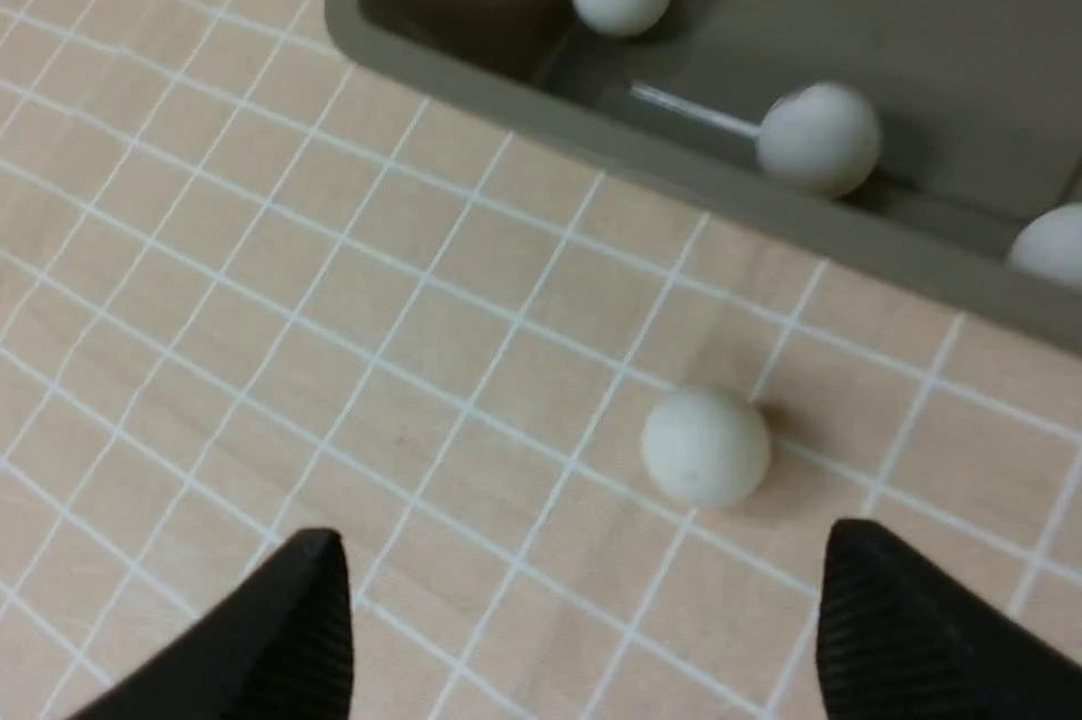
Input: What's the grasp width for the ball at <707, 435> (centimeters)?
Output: Probably around 3.9 centimeters.
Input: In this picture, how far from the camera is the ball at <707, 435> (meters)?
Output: Roughly 0.307 meters.
